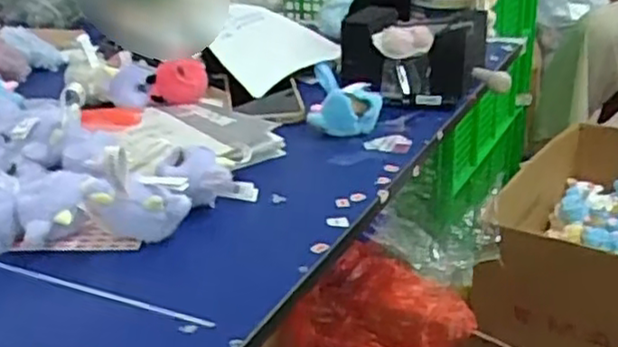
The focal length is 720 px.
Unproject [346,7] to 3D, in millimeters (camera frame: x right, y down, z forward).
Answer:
(55, -239, 1050)

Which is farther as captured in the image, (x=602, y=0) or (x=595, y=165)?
(x=602, y=0)

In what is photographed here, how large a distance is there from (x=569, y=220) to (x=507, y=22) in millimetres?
431

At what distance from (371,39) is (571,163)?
0.70m

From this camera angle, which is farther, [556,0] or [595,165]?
[556,0]

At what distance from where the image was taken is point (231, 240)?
1.926ft

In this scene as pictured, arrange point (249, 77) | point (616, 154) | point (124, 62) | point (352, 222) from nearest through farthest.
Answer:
point (352, 222), point (124, 62), point (249, 77), point (616, 154)

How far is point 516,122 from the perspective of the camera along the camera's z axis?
61.42 inches

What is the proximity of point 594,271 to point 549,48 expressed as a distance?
1.55 meters

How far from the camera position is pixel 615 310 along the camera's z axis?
1.00 metres

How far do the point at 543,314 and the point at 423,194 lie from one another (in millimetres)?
304

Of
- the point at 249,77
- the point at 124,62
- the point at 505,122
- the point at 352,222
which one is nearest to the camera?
the point at 352,222

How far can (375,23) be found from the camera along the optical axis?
0.84 metres

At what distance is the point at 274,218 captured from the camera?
0.59m

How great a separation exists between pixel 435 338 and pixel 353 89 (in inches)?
14.43

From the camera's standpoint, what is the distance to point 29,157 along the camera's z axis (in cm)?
57.4

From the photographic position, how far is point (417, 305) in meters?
0.96

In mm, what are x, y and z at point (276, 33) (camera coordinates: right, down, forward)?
(-38, -168, 881)

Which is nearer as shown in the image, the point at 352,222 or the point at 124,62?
the point at 352,222

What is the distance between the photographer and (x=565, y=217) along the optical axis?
1.35 m

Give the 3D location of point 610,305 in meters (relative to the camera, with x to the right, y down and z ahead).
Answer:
(0.430, 0.189, 1.004)

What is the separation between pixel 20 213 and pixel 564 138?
3.556 feet

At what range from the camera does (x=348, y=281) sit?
36.98 inches
